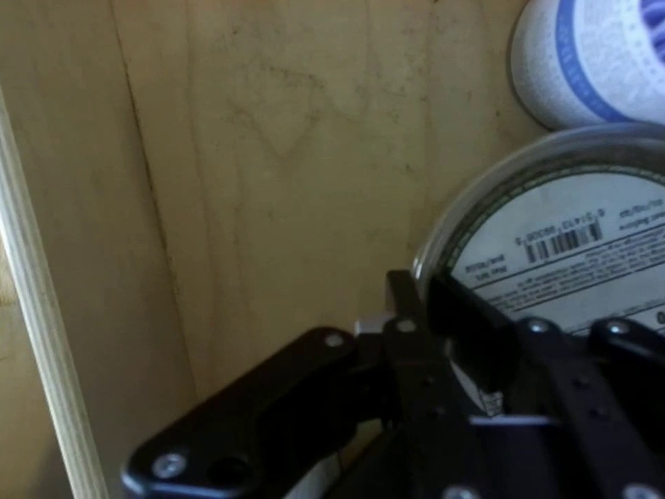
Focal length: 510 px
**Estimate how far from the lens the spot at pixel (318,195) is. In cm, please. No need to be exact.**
23 cm

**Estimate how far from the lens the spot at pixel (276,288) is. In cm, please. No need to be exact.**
24 cm

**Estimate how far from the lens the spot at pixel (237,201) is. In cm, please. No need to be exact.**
23 cm

